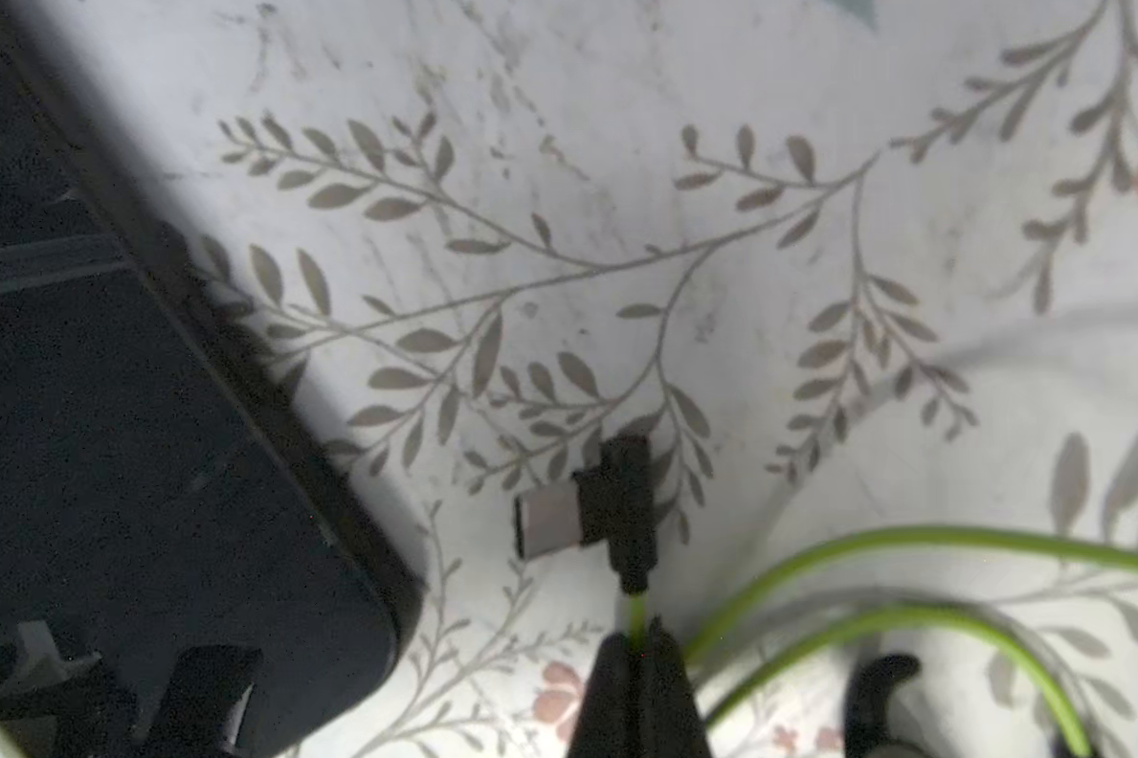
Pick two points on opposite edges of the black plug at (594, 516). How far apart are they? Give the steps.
Physical size ≈ 2.0 cm
Edges: (514, 521), (653, 514)
Apparent size = √((653 - 514)² + (521 - 514)²) = 139 px
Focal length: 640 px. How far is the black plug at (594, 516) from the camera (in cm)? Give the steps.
Distance = focal length · physical size / apparent size = 640 · 2.0 / 139 = 9.2 cm
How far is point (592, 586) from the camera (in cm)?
9.9
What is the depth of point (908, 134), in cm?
8.5
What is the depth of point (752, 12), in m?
0.085
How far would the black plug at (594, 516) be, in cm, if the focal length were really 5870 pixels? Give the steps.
Distance = focal length · physical size / apparent size = 5870 · 2.0 / 139 = 84.5 cm
